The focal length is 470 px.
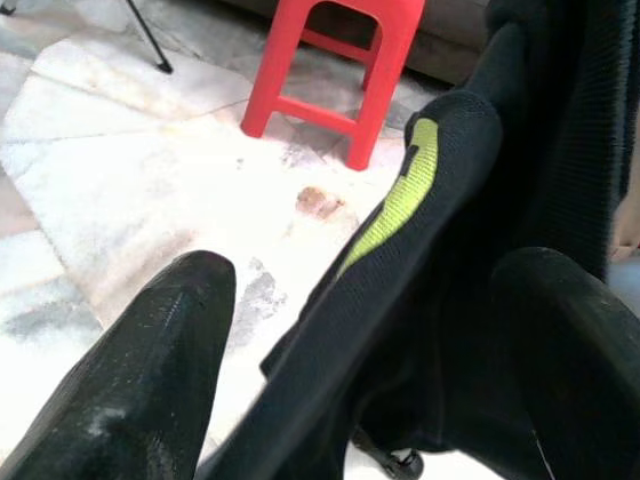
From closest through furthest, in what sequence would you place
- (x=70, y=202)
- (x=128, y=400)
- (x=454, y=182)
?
1. (x=128, y=400)
2. (x=454, y=182)
3. (x=70, y=202)

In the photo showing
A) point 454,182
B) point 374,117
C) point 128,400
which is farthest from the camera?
point 374,117

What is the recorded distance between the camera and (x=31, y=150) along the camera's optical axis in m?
0.953

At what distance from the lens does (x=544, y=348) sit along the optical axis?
0.078 metres

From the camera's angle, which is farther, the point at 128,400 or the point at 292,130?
the point at 292,130

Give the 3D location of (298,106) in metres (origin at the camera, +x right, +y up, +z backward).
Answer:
(-0.048, 0.307, -1.069)

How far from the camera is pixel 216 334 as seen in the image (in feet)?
0.276

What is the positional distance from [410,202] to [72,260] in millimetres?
894

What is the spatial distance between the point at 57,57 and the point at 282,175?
1.969 feet

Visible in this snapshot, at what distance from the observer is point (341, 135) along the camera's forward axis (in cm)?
124.0

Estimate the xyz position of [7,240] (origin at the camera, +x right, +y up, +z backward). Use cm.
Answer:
(-56.4, -0.1, -84.2)

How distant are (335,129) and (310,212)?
213 mm

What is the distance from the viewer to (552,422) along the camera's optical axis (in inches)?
2.99

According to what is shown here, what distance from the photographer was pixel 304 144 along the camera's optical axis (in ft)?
3.869

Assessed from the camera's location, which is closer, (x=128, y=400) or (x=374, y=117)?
(x=128, y=400)

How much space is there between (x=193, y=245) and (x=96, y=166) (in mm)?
269

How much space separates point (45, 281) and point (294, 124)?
68.1cm

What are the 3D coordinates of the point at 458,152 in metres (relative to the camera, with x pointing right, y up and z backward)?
(0.030, 0.019, -0.100)

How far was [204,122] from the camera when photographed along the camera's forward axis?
111.7 centimetres

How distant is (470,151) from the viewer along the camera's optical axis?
10.1 cm

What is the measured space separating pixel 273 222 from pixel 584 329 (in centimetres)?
97.1

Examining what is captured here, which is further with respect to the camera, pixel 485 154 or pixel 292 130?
pixel 292 130

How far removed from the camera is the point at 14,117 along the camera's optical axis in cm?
98.3
